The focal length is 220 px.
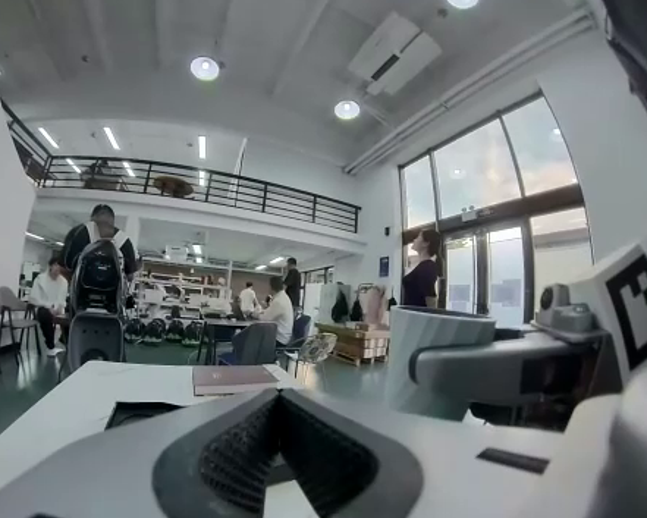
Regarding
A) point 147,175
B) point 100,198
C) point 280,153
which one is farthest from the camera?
point 280,153

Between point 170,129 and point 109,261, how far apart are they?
5.478m

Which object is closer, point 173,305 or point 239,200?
point 173,305

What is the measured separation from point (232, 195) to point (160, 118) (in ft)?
8.004

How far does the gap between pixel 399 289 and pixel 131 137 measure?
771.5 cm

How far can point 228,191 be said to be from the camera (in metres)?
4.512

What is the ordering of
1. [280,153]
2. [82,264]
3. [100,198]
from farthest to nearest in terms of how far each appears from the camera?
[280,153] > [100,198] > [82,264]

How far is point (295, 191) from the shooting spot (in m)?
5.141

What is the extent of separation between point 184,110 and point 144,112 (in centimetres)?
89.3

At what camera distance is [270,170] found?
5.167 meters

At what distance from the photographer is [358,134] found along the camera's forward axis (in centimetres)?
571.2

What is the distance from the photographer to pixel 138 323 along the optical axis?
8.563ft

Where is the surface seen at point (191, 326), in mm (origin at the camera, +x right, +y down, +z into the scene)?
(-2138, 1101, 3089)

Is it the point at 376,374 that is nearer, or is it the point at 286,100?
the point at 376,374

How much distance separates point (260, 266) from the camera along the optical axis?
5995 mm

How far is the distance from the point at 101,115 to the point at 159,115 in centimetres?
136.2

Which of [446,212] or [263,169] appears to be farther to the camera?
[263,169]

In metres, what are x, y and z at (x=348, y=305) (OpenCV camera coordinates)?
(0.633, 1.144, 5.459)

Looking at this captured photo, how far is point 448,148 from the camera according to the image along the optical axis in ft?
14.363

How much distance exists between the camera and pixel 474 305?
11.666 ft

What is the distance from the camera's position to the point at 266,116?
4699 millimetres

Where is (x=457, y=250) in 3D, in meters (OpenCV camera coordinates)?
(2.487, -0.198, 4.028)

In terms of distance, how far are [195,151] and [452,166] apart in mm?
6364
